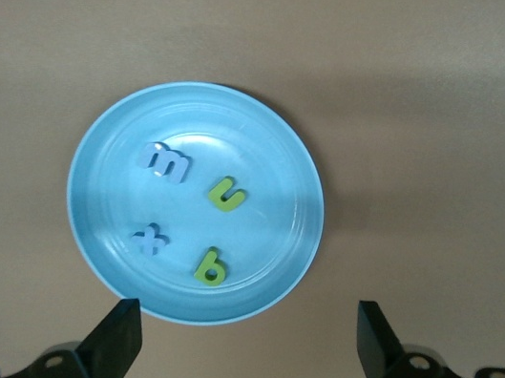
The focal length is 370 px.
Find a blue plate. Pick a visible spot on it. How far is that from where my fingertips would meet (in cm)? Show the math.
Where the fingertips would meet: at (249, 321), depth ≈ 16.4 cm
Blue plate: at (196, 206), depth ≈ 30.8 cm
Ahead = object depth − fingertip depth = 30.8 − 16.4 = 14.4 cm
Right of the fingertips ≈ -5.3 cm
Down from the fingertips ≈ -4.1 cm
Total distance = √(ahead² + right² + down²) = √(14.4² + (-5.3)² + (-4.1)²) = 15.9 cm
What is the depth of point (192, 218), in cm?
31.0
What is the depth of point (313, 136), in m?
0.295
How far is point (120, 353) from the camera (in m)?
0.131
